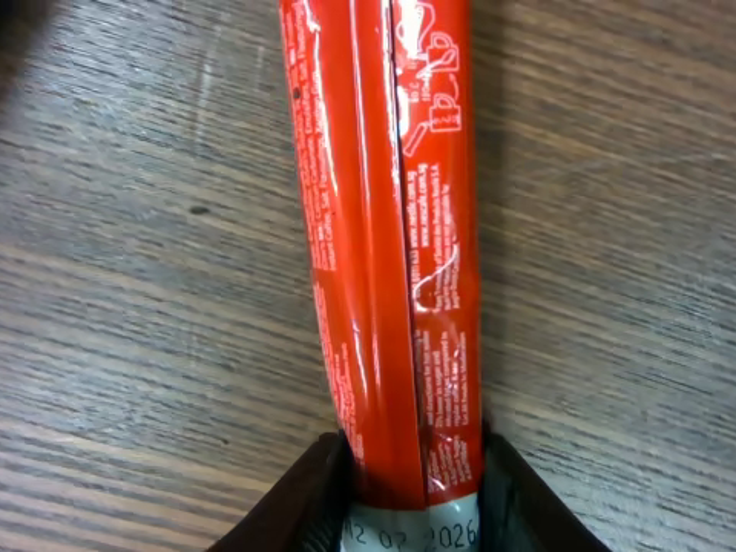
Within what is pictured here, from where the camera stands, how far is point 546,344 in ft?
0.294

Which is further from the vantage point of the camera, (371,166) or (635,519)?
(635,519)

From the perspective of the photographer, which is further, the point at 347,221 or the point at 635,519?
the point at 635,519

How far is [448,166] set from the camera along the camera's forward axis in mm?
71

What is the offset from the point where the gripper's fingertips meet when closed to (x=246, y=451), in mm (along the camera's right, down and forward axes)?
(-32, 0, 6)

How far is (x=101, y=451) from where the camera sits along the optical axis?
0.104 metres

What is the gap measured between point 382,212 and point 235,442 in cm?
5.8

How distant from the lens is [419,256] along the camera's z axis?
7.3cm

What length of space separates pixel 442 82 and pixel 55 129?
0.227 ft

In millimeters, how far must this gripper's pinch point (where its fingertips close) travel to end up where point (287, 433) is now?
25

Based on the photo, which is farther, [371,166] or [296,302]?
[296,302]

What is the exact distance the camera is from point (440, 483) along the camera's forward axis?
0.080 meters

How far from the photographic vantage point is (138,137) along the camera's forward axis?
0.297 ft

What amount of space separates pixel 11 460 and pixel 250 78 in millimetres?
90

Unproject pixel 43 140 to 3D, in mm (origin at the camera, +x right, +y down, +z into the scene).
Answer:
(-57, -24, 93)

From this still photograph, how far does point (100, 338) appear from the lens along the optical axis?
99mm

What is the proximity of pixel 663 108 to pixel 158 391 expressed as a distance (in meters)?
0.106

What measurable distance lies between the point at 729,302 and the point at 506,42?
61 mm

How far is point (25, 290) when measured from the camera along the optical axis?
3.89 inches

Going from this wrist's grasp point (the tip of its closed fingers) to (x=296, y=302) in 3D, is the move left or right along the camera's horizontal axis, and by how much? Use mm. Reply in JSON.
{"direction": "left", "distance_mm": 21}

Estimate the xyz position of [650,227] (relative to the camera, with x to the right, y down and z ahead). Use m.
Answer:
(0.050, -0.009, 0.084)

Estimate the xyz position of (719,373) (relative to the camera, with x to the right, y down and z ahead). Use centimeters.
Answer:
(6.6, 1.8, 8.7)

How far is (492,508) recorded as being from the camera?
3.17 inches

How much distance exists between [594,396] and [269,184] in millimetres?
72
